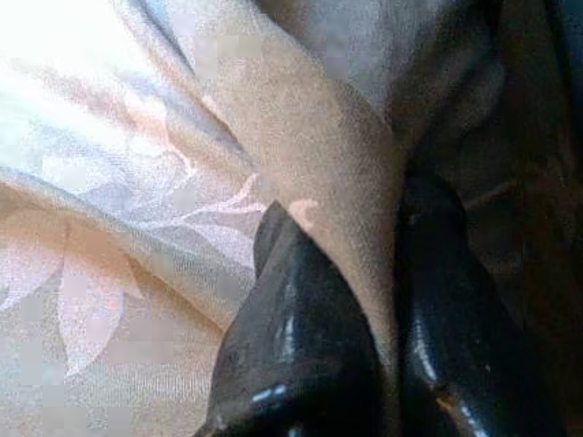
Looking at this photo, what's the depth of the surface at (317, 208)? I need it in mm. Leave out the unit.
63
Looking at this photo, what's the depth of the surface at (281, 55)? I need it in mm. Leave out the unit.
79
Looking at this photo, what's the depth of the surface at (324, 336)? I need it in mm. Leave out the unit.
53
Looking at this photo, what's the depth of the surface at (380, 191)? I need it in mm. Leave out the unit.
64
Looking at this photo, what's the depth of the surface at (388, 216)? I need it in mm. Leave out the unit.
63
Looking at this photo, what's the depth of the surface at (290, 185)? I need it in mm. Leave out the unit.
68
